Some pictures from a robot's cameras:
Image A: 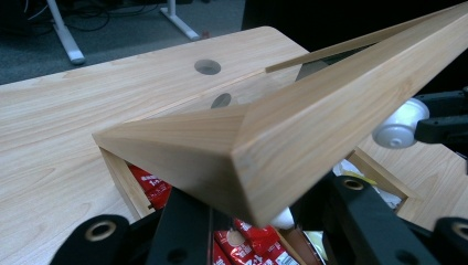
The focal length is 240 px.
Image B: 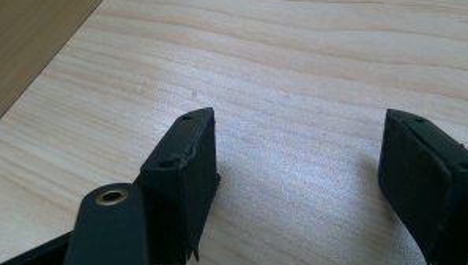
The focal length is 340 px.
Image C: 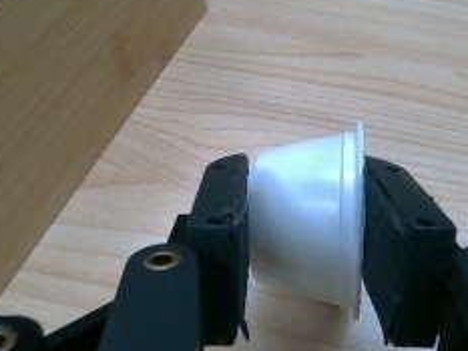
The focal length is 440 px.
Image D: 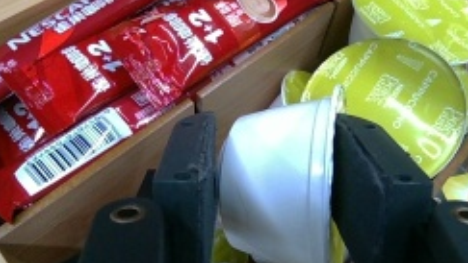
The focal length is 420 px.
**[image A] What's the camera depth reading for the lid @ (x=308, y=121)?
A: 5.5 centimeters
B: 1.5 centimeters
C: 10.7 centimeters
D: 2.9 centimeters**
A

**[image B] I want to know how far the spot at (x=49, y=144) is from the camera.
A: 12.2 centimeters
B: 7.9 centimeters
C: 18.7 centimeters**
A

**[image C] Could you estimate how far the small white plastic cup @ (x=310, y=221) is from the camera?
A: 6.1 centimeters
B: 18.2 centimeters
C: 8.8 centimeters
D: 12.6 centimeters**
C

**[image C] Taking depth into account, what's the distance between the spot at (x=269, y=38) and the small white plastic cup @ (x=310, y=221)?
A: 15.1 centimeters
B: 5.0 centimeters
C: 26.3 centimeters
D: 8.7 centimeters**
A

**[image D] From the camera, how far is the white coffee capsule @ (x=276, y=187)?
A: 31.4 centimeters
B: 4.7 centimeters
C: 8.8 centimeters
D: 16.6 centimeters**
C

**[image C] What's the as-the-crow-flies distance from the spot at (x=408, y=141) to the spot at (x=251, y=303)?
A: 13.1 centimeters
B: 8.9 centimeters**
B

